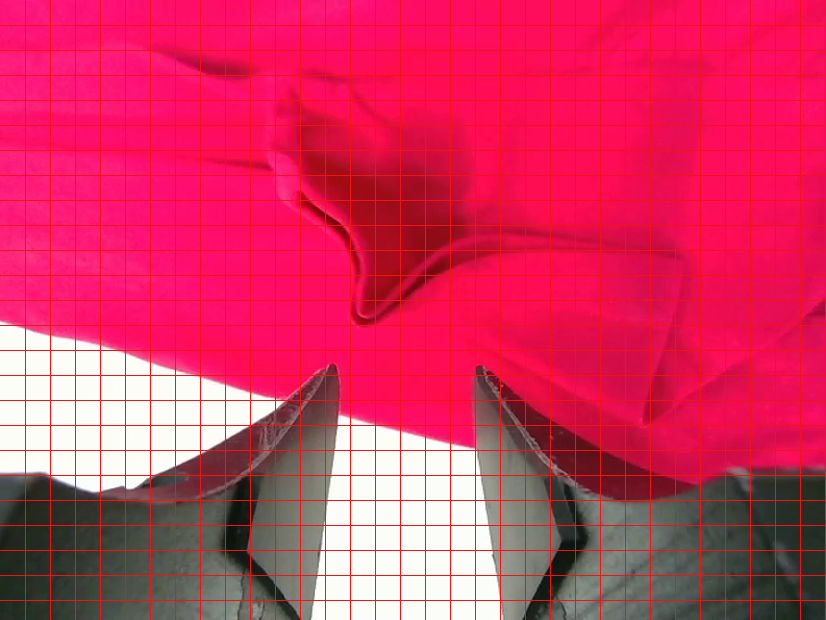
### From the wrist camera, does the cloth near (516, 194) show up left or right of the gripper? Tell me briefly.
In the photo, the cloth near (516, 194) is found to the right of the gripper.

